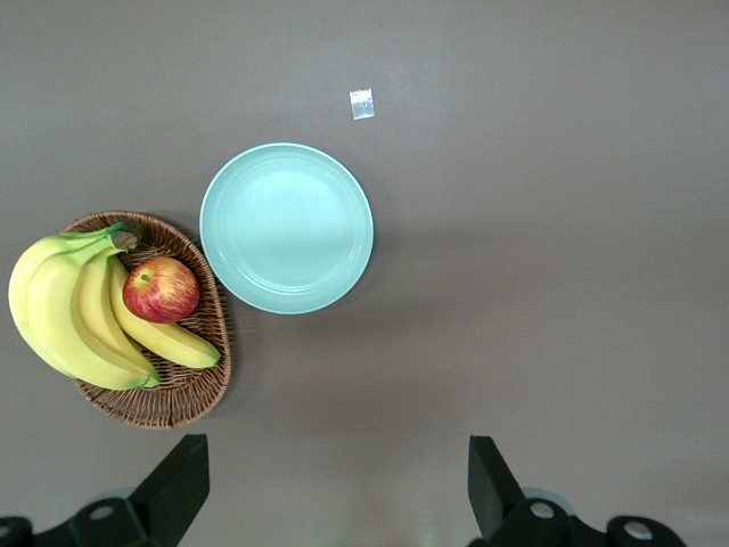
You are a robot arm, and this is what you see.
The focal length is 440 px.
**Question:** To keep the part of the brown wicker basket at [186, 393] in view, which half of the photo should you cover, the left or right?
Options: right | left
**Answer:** right

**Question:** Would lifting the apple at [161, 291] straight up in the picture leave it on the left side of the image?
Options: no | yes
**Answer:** yes

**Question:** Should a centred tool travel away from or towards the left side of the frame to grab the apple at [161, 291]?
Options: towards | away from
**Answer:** towards

